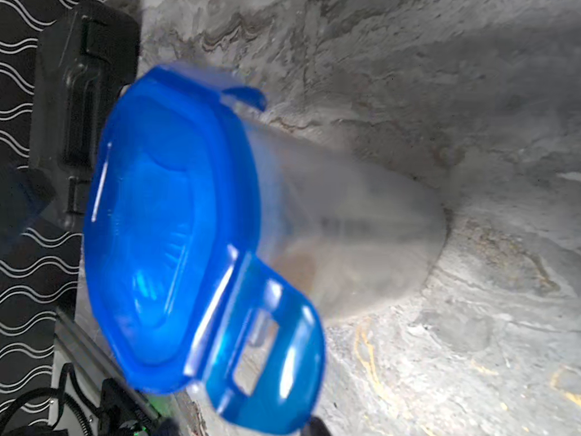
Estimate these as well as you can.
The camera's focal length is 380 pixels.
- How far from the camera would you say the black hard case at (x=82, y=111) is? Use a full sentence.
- In this image, the depth of the black hard case at (x=82, y=111) is roughly 39.4 cm.
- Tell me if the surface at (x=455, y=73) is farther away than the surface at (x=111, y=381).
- no
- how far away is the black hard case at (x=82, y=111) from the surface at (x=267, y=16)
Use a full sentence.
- Going straight from the surface at (x=267, y=16) to the black hard case at (x=82, y=111) covers 24.2 cm.
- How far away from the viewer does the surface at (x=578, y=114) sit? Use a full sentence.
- The surface at (x=578, y=114) lies at roughly 16.7 cm from the camera.
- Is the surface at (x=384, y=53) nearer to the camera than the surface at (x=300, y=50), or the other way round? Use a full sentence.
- For the surface at (x=300, y=50) versus the surface at (x=384, y=53), closer to the camera is the surface at (x=384, y=53).
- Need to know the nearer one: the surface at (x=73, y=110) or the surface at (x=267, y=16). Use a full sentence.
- When the surface at (x=73, y=110) and the surface at (x=267, y=16) are compared by distance to the camera, the closer is the surface at (x=267, y=16).
